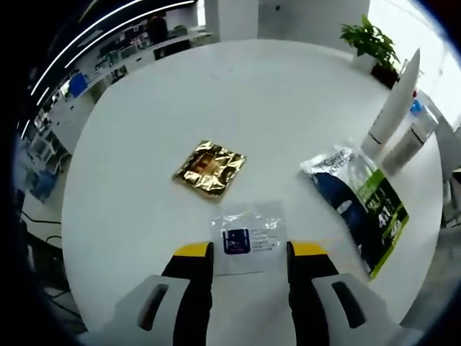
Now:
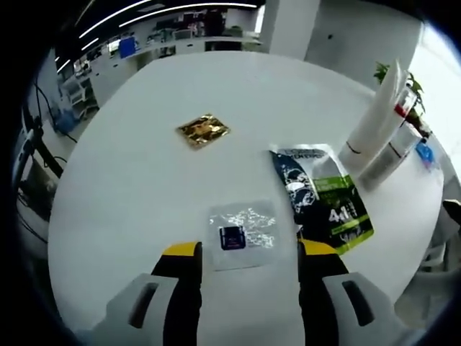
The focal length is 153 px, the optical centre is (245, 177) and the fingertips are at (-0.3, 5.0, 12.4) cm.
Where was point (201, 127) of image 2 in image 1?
[205, 166]
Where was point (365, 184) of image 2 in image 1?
[390, 172]
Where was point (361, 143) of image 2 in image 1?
[385, 134]
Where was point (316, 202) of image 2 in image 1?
[366, 215]
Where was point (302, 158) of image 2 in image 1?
[338, 168]
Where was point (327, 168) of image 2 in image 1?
[360, 169]
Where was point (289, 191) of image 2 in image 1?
[342, 212]
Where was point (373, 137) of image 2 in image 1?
[396, 126]
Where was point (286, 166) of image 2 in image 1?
[329, 185]
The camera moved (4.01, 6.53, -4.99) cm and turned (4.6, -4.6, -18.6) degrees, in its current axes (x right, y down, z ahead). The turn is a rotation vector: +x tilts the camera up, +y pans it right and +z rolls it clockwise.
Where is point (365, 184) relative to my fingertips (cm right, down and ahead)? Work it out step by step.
Match in image 1: (390, 172)
Lens distortion: too large to triangulate
Depth: about 18.3 cm
Right of the camera: about 18.7 cm
Down from the camera: about 1.1 cm
From the fingertips = (right, down, depth) - fingertips = (18.7, 1.1, 18.3) - (-0.3, 5.0, 12.4) = (19.0, -3.9, 5.9) cm
Would the fingertips close on that exact spot? no
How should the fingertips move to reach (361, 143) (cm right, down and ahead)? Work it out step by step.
Match in image 1: (385, 134)
Lens distortion: too large to triangulate
Depth: about 16.5 cm
Right of the camera: about 16.4 cm
Down from the camera: about -4.8 cm
From the fingertips = (right, down, depth) - fingertips = (16.4, -4.8, 16.5) - (-0.3, 5.0, 12.4) = (16.7, -9.8, 4.1) cm
Would the fingertips close on that exact spot? no
